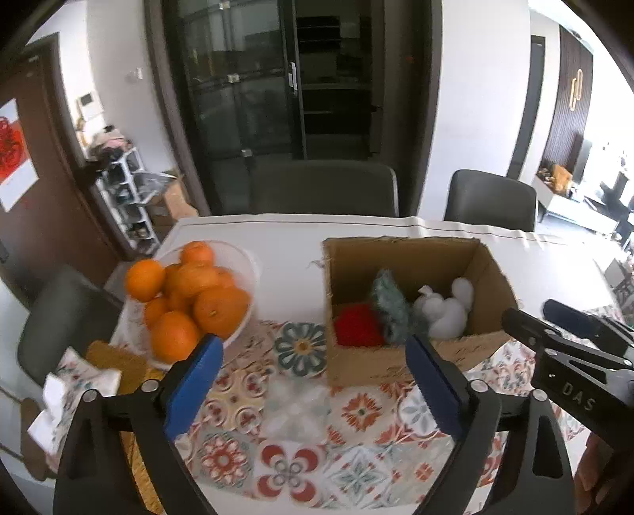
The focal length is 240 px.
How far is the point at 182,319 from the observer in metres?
0.277

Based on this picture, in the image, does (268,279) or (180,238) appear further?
(180,238)

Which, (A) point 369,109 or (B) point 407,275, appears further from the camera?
(A) point 369,109

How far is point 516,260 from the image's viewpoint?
0.455m

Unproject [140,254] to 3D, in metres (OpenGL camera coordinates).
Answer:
(-1.442, 0.119, -1.643)

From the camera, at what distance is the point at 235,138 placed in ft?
4.271

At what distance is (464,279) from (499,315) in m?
0.087

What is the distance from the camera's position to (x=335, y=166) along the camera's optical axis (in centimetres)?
53.7

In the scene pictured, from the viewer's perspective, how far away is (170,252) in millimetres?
424

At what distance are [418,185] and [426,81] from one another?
651 mm

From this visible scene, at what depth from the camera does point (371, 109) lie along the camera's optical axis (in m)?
1.231

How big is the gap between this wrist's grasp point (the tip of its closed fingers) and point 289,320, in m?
0.276

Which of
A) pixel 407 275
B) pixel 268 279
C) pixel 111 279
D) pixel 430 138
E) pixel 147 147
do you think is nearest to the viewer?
pixel 407 275

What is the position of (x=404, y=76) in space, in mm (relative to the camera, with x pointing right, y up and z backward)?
(520, 1111, -1004)

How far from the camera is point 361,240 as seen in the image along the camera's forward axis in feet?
0.978

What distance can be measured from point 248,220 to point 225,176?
114.2 cm

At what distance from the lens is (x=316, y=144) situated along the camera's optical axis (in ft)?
8.879

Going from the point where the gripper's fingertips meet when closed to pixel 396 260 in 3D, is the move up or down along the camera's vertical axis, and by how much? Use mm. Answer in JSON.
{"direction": "up", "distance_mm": 47}

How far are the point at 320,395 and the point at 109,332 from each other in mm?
698

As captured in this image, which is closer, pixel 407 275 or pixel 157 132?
pixel 407 275

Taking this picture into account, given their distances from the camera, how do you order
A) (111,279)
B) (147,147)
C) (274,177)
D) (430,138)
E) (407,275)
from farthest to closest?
(111,279) > (147,147) > (430,138) > (274,177) > (407,275)

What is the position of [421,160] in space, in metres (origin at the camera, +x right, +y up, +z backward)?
(0.615, 0.623, -1.194)

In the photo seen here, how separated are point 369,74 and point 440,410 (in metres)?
1.594

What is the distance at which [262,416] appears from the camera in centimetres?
29.4

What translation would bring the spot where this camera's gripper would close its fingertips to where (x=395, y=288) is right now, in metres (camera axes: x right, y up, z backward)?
(0.108, 0.009, -0.178)

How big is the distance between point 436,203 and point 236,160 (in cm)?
133.0

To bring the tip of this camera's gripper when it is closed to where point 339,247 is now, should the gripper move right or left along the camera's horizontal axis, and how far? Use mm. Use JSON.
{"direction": "right", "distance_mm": 33}
